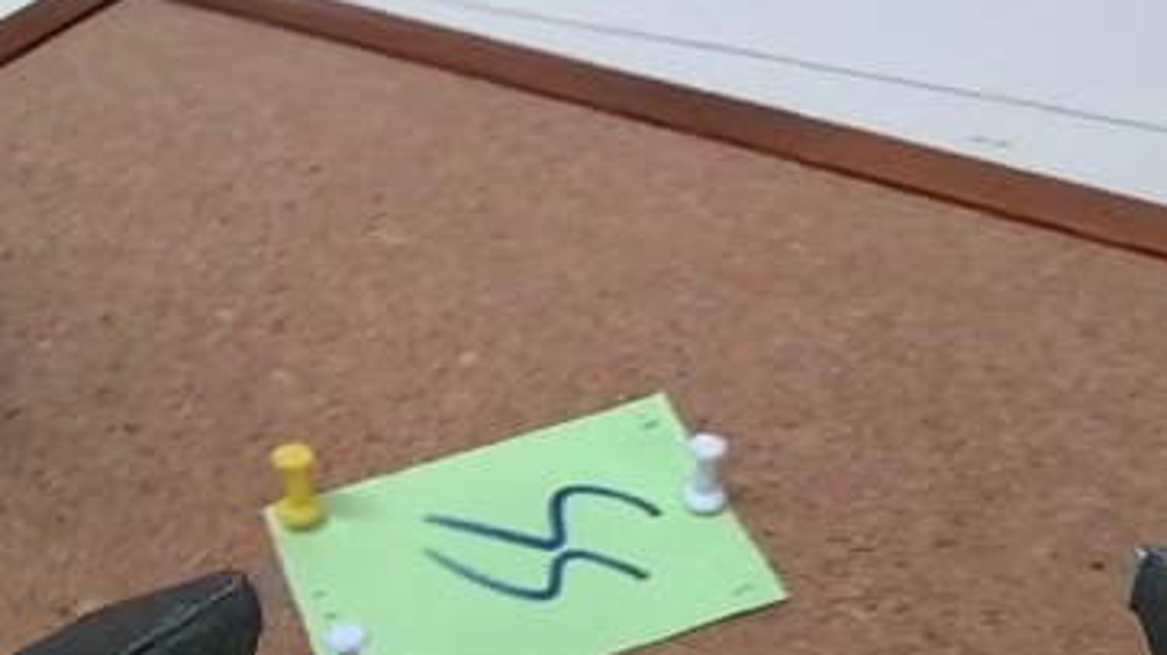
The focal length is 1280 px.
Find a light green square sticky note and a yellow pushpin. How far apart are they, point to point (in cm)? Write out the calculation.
Light green square sticky note: pixel (539, 553), depth ≈ 21.4 cm
Yellow pushpin: pixel (304, 511), depth ≈ 21.8 cm
Offset in the image plane ≈ 4.1 cm
Depth offset = 21.8 − 21.4 = 0.4 cm
Total distance = √(offset in the image plane² + depth offset²) = √(4.1² + 0.4²) = 4.1 cm
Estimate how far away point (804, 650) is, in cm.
19.9
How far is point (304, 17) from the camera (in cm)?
35.2
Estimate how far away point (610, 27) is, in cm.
37.4
